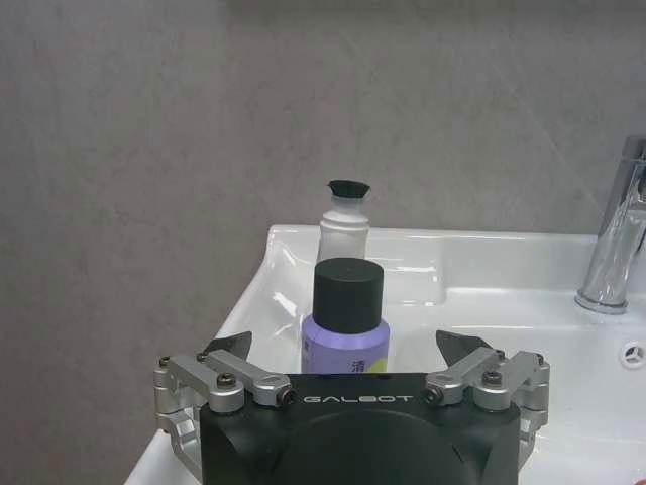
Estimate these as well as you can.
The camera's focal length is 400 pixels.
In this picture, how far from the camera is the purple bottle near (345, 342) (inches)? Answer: 7.3 inches
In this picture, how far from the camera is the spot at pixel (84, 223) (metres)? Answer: 0.525 metres
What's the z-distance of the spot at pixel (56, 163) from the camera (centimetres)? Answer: 50.4 centimetres
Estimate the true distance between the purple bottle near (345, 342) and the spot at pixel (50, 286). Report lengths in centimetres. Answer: 53.7 centimetres
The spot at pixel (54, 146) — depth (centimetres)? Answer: 49.8 centimetres
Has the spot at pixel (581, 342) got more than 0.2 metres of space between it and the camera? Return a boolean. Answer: true
